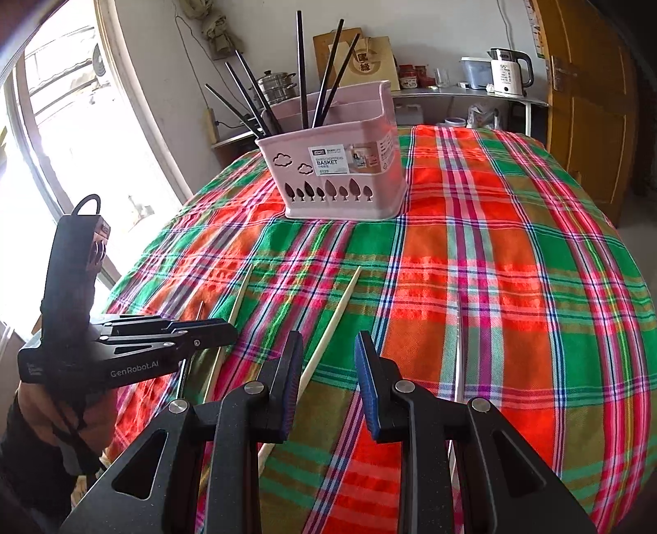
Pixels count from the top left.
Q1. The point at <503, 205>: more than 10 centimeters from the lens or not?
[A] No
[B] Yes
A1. B

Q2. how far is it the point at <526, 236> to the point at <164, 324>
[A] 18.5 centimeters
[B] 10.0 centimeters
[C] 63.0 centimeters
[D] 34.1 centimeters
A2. D

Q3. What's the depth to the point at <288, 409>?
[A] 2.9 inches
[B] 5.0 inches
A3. A

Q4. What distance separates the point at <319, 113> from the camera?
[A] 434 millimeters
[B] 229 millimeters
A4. B

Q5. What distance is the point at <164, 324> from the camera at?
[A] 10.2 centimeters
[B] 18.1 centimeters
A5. B

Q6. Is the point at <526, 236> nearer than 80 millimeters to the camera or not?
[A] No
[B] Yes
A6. A

